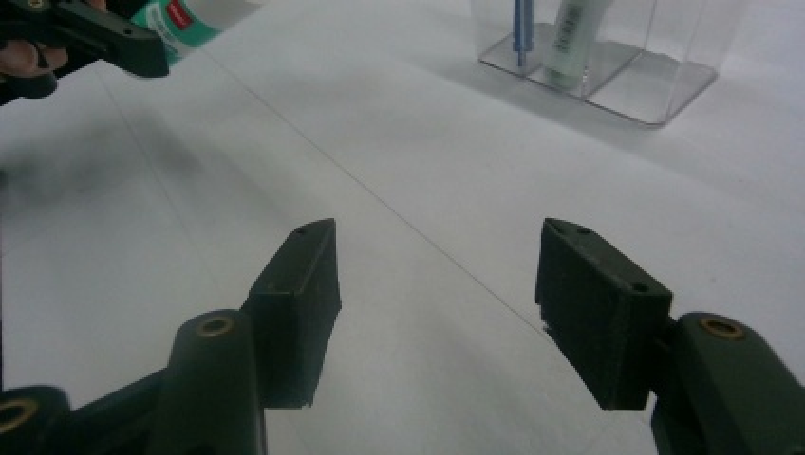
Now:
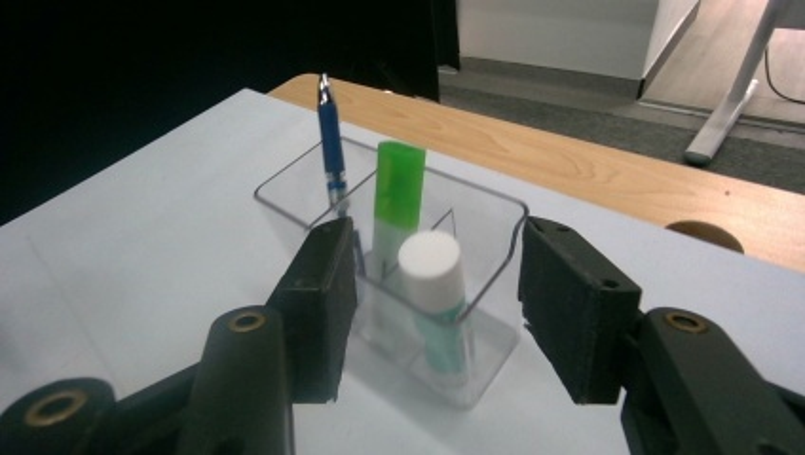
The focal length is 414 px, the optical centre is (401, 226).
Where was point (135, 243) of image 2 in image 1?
[282, 31]
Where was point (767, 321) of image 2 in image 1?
out of view
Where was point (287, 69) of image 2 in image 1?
out of view
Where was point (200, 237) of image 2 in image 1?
[345, 23]
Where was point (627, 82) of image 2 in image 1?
out of view
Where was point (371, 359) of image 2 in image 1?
[541, 96]
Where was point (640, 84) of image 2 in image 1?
out of view
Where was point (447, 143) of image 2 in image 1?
out of view
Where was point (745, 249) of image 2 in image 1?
out of view
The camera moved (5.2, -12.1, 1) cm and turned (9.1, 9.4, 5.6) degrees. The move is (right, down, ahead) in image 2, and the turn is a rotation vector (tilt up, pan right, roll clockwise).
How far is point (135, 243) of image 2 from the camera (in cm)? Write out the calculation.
Match in image 1: (282, 31)
Lens distortion: small
With the camera's turn undone = (282, 31) rotated by (-9.1, -9.4, -5.6) degrees = (198, 112)
Disparity in y = 112 - 243 = -131 px
Pixels from centre = 112 - 226 = -114 px
Depth = (focal length · move down - pixels from centre · move ahead) / disparity = (414 · (-12.1) - (-114) · 1) / (-131) = (-5009.4 - (-114)) / (-131) = -4895.4 / (-131) = 37.4 cm
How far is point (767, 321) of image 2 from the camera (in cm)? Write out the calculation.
Match in image 1: out of view, so can't triangulate
Estimated depth ≈ 22.1 cm
